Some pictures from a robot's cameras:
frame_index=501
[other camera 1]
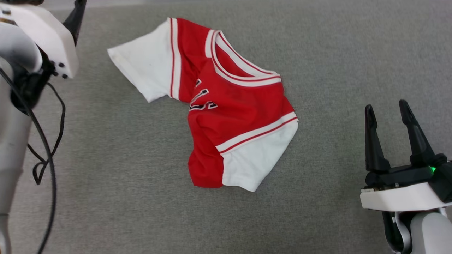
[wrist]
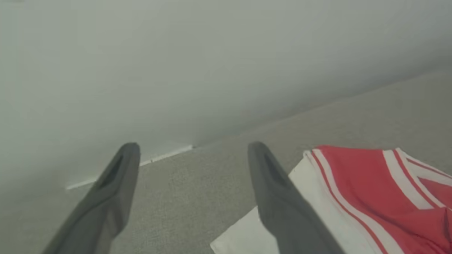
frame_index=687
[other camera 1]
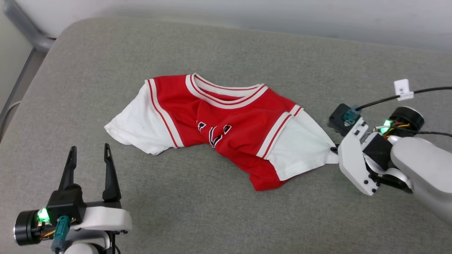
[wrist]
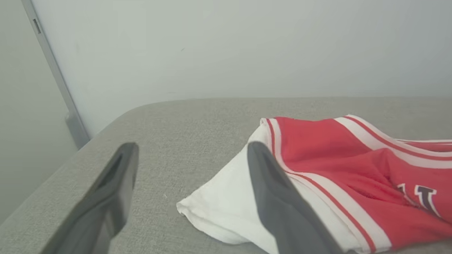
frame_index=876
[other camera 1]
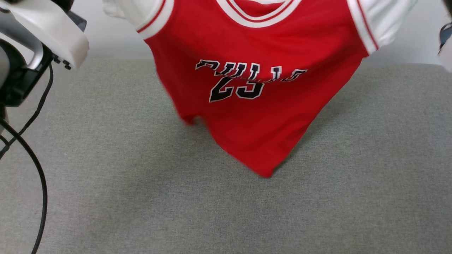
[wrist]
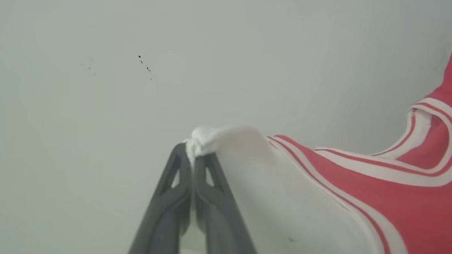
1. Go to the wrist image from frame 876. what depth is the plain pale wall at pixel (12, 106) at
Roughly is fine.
about 43cm
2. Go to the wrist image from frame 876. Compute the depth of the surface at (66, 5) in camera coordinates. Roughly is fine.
about 45cm
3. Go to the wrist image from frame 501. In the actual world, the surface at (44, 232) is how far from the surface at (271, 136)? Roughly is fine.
about 28cm
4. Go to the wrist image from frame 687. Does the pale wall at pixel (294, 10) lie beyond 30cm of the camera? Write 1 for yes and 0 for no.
1
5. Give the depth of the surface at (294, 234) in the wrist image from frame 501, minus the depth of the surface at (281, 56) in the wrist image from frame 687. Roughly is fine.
-54cm
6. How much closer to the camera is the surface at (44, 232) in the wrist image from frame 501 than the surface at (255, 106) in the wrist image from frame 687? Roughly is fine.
17cm
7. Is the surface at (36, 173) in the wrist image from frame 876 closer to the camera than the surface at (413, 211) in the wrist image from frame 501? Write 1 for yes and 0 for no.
0
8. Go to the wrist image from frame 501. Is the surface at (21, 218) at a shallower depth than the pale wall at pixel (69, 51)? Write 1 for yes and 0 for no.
1
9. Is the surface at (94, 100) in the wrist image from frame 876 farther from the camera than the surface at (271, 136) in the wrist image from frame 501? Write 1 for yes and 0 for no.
1
